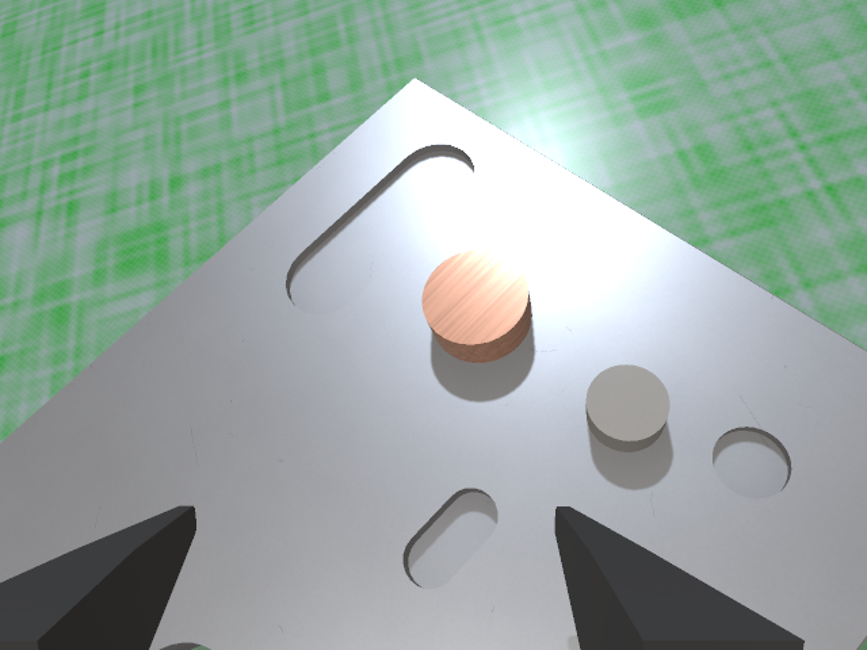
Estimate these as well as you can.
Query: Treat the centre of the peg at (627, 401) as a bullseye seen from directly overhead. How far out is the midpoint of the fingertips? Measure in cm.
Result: 6.2
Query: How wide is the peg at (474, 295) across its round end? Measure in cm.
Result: 2.9
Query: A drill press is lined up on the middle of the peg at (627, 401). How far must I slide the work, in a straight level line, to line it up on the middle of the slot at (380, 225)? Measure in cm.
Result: 9.5
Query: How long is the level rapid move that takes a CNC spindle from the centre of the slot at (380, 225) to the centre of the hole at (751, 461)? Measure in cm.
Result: 12.4
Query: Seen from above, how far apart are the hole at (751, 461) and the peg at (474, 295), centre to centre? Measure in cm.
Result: 7.7
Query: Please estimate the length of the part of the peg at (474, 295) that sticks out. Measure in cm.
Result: 1.2
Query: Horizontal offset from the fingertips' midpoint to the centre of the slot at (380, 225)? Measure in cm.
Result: 9.7
